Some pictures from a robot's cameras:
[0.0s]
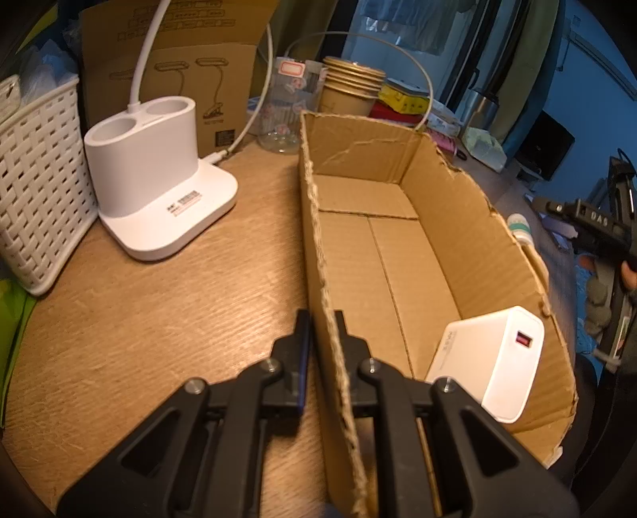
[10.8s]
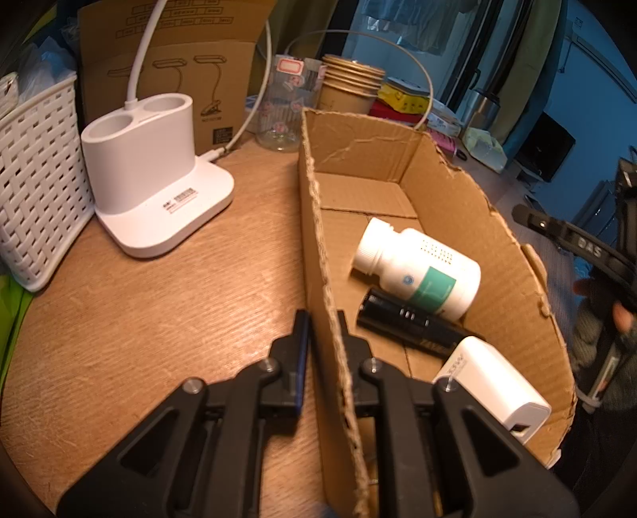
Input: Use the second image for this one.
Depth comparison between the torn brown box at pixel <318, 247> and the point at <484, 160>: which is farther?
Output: the point at <484, 160>
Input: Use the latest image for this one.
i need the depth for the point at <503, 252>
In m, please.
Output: 0.124 metres
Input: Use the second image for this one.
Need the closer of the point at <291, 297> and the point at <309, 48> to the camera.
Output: the point at <291, 297>
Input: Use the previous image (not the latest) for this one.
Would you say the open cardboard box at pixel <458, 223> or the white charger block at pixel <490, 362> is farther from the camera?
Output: the open cardboard box
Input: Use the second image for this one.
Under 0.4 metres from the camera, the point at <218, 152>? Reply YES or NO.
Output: YES
